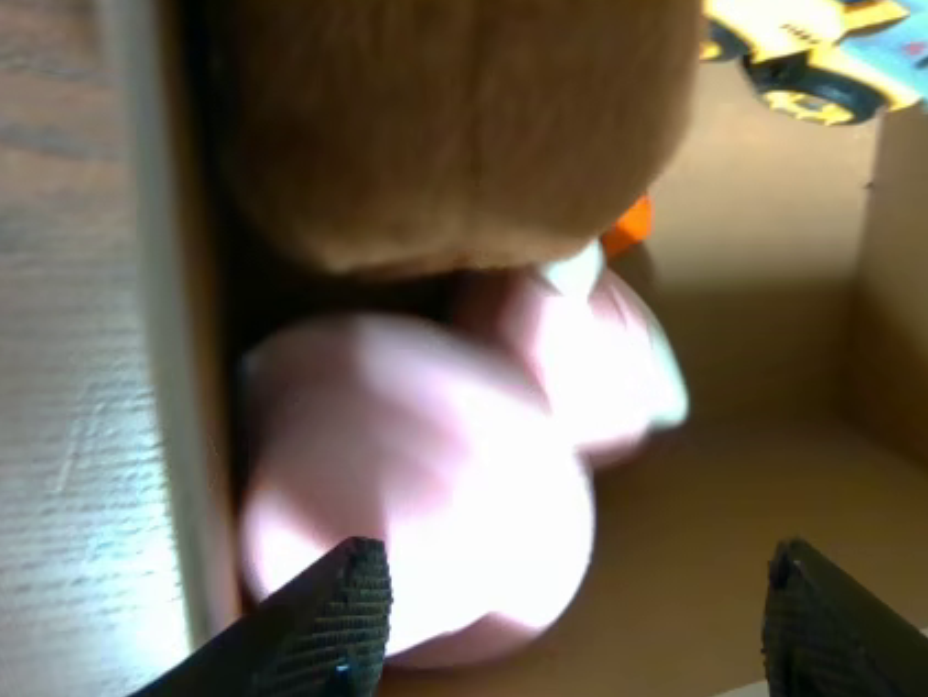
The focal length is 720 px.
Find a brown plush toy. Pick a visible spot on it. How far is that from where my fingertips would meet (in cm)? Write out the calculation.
Where the fingertips would meet: at (555, 577), depth: about 9.5 cm
Brown plush toy: at (458, 60), depth: about 8.7 cm
Ahead = object depth - fingertip depth = 8.7 - 9.5 = -0.8 cm
Right of the fingertips: about -1.2 cm
Down from the fingertips: about -6.6 cm
Total distance = sqrt(ahead^2 + right^2 + down^2) = sqrt((-0.8)^2 + (-1.2)^2 + (-6.6)^2) = 6.8 cm
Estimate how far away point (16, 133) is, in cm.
13.6
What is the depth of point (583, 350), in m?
0.144
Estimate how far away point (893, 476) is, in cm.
20.0
